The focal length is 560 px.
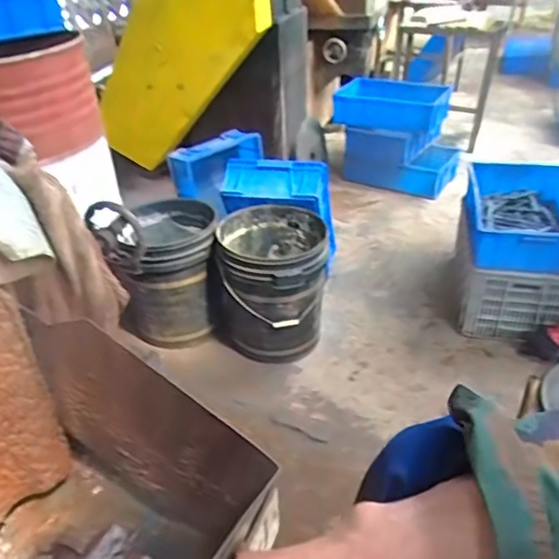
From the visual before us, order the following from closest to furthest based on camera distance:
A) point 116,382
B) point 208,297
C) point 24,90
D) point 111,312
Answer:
point 116,382
point 111,312
point 24,90
point 208,297

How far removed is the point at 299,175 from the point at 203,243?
42.7 cm

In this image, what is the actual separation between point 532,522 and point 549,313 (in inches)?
71.15

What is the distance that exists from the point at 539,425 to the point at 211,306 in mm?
1619

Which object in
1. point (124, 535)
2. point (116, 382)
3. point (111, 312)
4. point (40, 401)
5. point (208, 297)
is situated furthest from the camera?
point (208, 297)

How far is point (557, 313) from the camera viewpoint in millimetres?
1921

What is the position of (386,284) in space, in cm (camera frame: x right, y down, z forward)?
(43.6, 2.1, 229.6)

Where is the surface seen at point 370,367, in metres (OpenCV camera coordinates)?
(0.314, 0.302, 1.935)

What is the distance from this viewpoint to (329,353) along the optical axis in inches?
79.44

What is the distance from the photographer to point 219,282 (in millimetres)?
1883

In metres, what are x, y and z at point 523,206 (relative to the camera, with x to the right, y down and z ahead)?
(0.915, -0.274, 2.122)

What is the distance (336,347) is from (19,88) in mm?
1333

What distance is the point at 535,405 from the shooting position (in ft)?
5.113

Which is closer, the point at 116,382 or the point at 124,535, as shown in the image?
the point at 124,535

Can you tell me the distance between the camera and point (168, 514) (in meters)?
0.625

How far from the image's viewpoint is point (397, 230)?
260.2 cm

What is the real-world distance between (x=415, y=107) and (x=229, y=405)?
1730 millimetres

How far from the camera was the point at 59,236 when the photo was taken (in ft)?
2.188

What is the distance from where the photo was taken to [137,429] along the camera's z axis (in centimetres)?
57.9

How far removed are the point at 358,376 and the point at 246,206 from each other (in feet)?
2.452

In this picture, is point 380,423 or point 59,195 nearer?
point 59,195

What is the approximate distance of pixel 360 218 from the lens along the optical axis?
2.927 meters

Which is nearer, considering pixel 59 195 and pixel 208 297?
pixel 59 195
